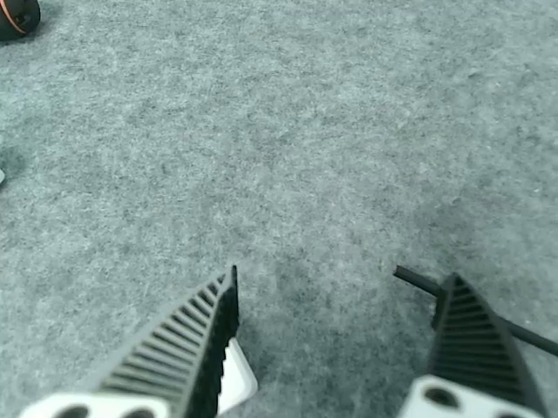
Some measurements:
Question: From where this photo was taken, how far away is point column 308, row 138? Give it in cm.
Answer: 20.5

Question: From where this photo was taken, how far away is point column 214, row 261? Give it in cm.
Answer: 17.8

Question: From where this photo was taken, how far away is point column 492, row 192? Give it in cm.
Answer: 18.7

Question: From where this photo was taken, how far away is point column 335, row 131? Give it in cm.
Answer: 20.6

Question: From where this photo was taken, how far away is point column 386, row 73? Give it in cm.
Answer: 22.2

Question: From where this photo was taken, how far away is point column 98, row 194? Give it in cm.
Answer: 19.6

